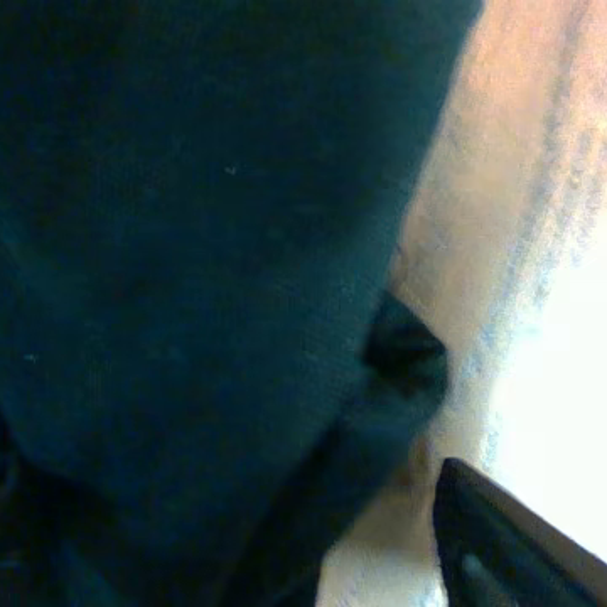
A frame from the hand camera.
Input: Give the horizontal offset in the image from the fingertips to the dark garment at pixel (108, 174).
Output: About 0.020 m left, I think.
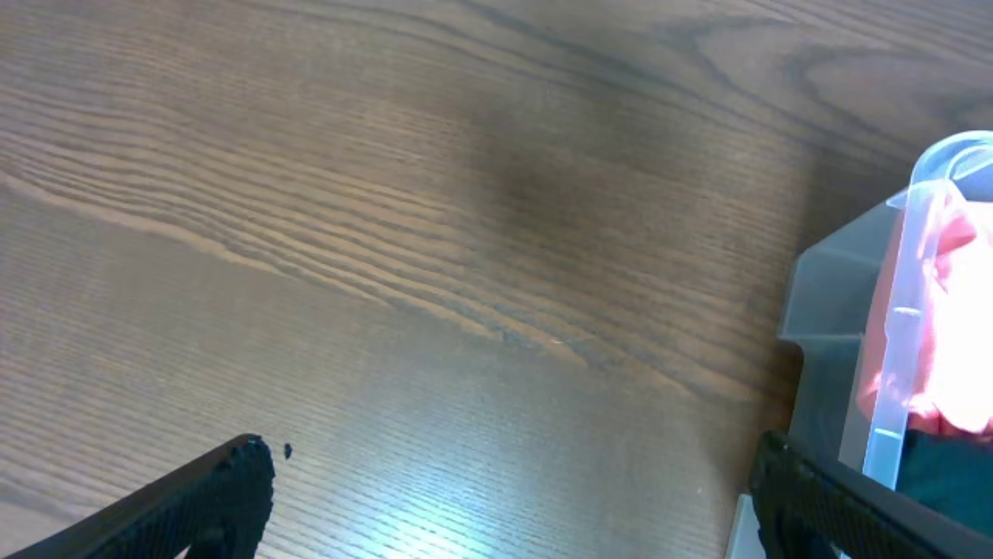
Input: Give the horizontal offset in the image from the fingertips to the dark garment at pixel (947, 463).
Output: About 0.175 m right, I think.
